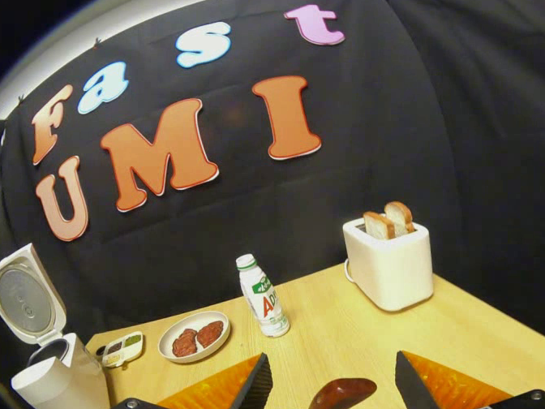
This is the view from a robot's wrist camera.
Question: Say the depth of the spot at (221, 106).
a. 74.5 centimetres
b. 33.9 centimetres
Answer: a.

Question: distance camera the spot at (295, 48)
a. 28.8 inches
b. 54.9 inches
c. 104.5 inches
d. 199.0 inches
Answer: a.

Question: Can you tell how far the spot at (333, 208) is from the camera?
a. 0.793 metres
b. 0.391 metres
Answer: a.

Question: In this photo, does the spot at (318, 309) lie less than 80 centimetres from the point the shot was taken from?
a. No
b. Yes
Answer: b.

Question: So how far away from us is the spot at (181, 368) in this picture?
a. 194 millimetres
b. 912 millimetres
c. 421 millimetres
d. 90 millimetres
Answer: c.

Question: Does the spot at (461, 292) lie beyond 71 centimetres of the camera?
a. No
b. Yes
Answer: a.

